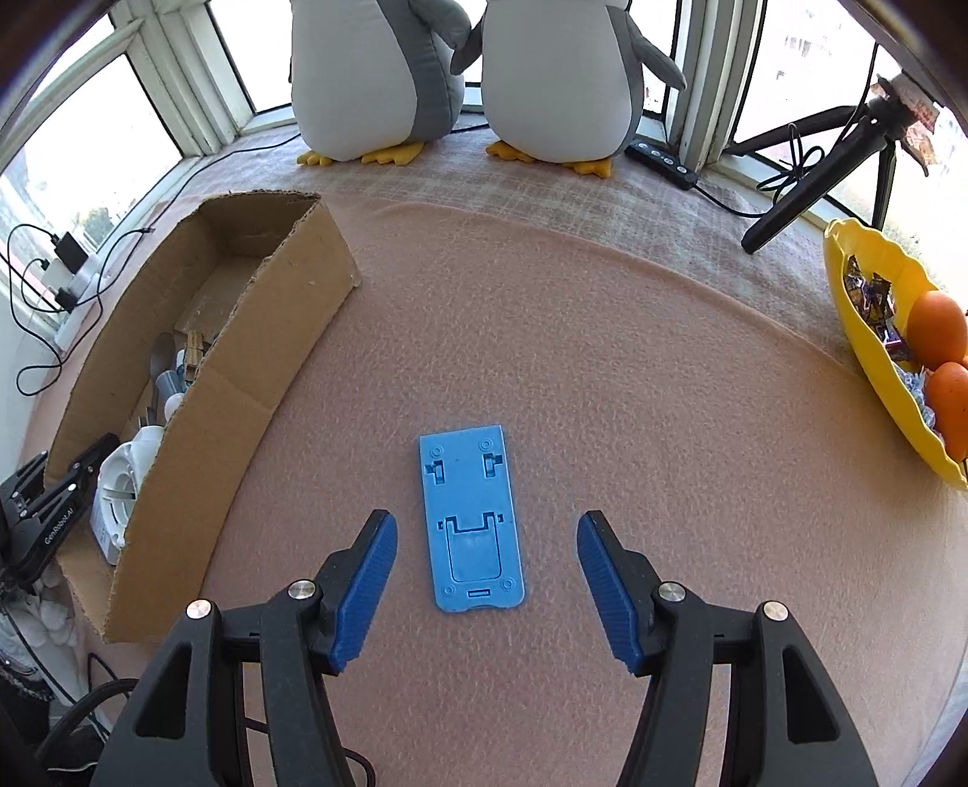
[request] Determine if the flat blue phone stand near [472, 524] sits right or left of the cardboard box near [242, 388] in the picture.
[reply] right
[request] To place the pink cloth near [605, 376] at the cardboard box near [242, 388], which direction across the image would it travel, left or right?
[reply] left
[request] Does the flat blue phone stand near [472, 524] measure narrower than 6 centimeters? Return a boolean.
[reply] true
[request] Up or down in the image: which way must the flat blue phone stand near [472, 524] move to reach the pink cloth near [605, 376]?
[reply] up
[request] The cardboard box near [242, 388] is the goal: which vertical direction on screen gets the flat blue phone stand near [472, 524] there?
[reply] up
